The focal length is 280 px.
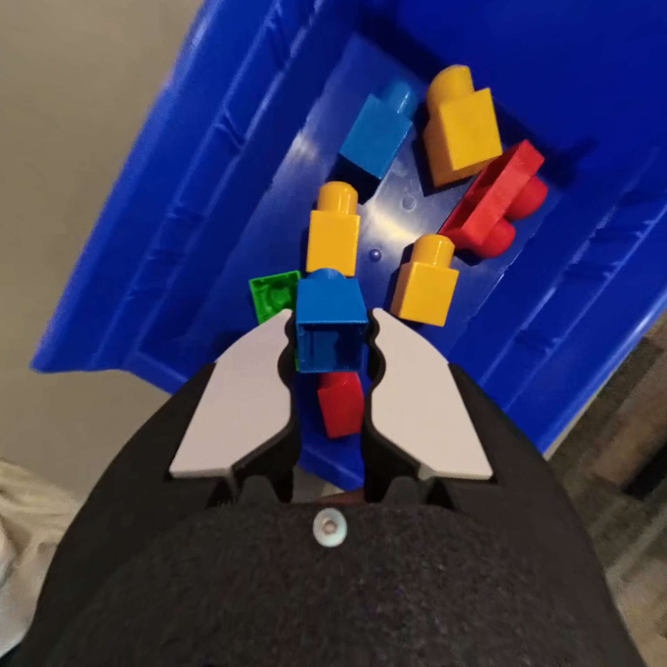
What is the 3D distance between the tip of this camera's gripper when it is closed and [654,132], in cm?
20.9

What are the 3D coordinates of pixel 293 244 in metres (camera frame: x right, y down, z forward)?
(-0.030, -0.066, 0.209)

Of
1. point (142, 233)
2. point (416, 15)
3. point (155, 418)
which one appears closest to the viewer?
point (155, 418)

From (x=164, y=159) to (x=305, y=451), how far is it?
0.568ft

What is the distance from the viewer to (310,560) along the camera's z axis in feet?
0.148

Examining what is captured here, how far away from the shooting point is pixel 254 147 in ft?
0.523

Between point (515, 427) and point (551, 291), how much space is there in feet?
0.447

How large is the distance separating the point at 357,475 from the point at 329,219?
170 millimetres

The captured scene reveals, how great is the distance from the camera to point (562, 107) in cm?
17.4

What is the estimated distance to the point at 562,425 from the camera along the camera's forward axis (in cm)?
12.9

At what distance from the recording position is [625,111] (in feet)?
0.517

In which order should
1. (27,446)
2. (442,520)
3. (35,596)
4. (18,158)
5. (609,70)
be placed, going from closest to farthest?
(442,520) → (609,70) → (18,158) → (27,446) → (35,596)

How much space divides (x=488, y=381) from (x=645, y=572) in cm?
181.7

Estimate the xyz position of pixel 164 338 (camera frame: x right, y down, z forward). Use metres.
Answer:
(-0.115, 0.003, 0.191)

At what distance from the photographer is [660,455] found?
3.397ft

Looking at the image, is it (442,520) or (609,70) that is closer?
(442,520)

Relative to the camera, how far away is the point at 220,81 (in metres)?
0.117

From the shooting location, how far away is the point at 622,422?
1.026 m

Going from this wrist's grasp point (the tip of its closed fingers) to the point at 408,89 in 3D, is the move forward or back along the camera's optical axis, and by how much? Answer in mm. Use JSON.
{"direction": "forward", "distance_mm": 24}

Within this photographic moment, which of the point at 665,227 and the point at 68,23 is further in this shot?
the point at 68,23

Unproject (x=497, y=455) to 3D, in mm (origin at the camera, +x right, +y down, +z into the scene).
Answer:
(38, 28, 65)

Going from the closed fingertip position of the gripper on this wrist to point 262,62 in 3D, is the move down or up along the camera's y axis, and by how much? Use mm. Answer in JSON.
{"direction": "up", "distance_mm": 117}

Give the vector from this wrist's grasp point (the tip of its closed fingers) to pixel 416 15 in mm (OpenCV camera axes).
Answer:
(52, -187, 30)

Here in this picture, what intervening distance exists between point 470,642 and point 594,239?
20.5 cm

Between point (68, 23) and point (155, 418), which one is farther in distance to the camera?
point (68, 23)

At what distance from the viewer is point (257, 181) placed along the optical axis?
18.3cm

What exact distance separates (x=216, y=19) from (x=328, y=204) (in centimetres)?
9.1
